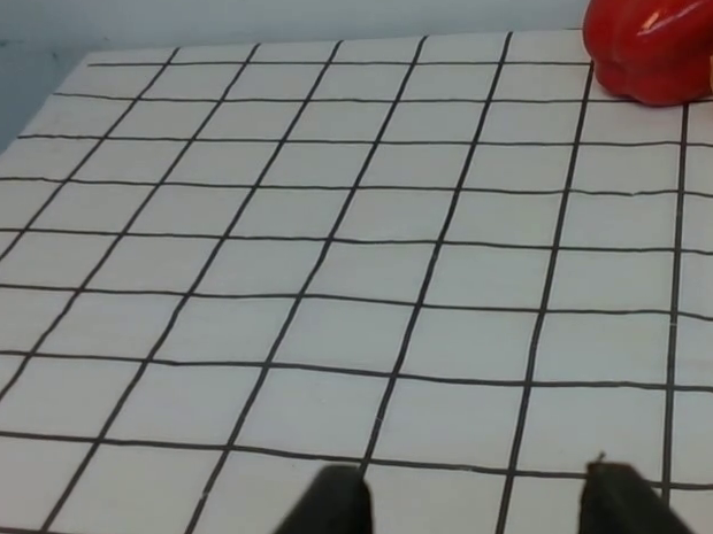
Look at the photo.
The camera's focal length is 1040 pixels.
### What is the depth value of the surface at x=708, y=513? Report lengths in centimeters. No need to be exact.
28 centimeters

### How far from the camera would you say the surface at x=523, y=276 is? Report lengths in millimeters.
376 millimeters

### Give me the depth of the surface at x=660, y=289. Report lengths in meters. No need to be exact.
0.36 meters

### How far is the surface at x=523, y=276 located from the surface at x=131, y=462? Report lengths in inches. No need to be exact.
6 inches

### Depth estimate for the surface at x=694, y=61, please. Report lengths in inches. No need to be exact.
17 inches

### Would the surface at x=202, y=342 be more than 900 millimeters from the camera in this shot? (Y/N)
N

